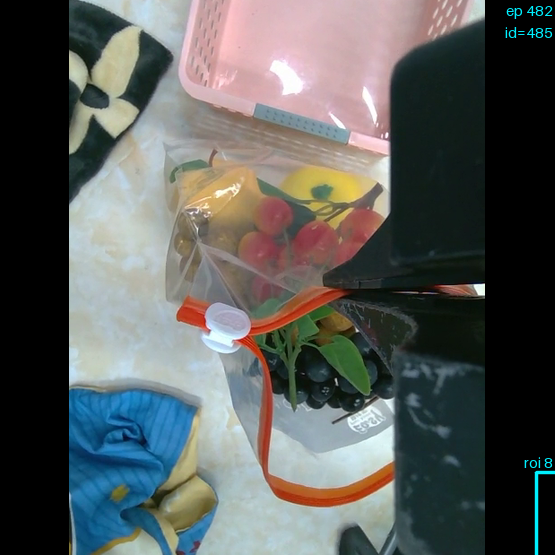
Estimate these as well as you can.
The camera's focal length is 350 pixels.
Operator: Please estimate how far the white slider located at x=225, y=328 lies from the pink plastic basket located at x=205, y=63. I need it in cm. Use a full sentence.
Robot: The real-world distance between the white slider located at x=225, y=328 and the pink plastic basket located at x=205, y=63 is approximately 29.3 cm.
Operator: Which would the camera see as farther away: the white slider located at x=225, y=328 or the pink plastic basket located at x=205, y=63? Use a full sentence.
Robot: Comparing the white slider located at x=225, y=328 with the pink plastic basket located at x=205, y=63, the object at greater depth is the pink plastic basket.
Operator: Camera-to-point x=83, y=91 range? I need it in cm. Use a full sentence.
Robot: Looking through the camera, point x=83, y=91 is about 33.2 cm away.
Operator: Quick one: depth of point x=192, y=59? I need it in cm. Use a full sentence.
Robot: The range from the camera to point x=192, y=59 is 28.3 cm.
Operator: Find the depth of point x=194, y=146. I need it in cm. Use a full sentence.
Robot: The estimated depth of point x=194, y=146 from the camera is 35.5 cm.
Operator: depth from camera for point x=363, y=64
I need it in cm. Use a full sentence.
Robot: From where the picture was taken, point x=363, y=64 is about 35.0 cm away.
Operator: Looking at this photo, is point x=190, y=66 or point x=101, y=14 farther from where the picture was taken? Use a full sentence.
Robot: Out of point x=190, y=66 and point x=101, y=14, the one further from the camera is point x=101, y=14.
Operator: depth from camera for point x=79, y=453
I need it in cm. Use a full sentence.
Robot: In this image, the depth of point x=79, y=453 is roughly 38.9 cm.
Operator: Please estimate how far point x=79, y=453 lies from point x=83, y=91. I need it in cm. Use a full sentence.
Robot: Point x=79, y=453 and point x=83, y=91 sit about 37.9 cm from each other.
